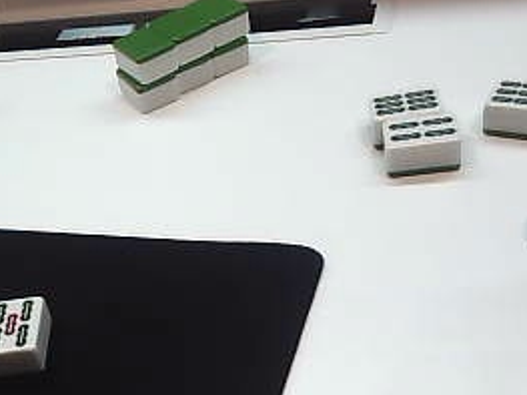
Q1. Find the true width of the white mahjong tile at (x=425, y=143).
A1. roughly 4.4 cm

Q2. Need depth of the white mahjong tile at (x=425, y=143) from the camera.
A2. The camera is 55.1 cm from the white mahjong tile at (x=425, y=143).

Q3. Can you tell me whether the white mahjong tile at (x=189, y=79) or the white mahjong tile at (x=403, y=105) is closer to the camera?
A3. The white mahjong tile at (x=403, y=105) is nearer.

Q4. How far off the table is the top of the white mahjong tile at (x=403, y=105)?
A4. Its top is 2.3 cm up.

